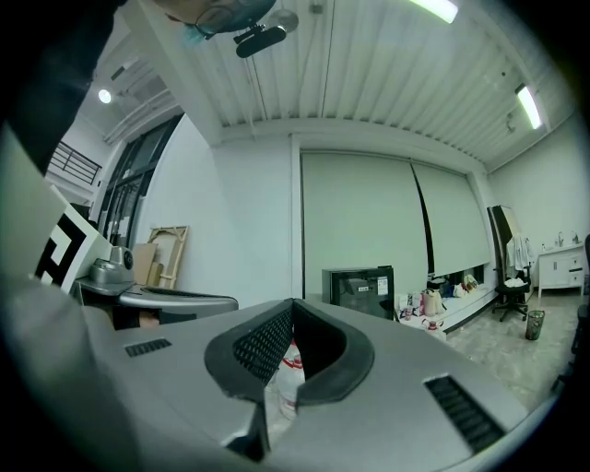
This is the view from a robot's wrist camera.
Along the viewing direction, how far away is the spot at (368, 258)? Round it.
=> 57in from the camera.
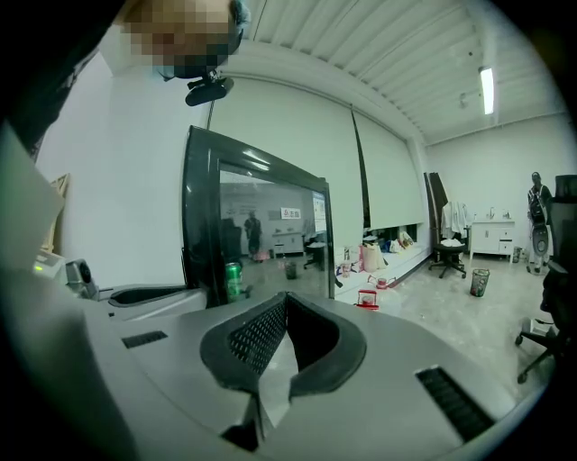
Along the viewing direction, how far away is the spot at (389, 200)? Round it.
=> 66in from the camera.
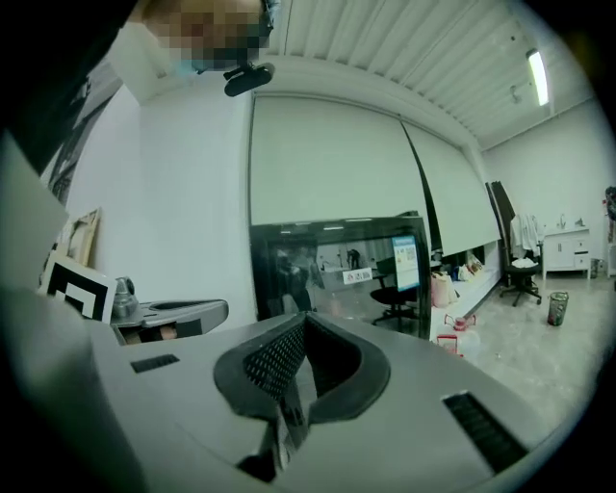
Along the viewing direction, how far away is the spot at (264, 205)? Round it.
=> 38in from the camera.
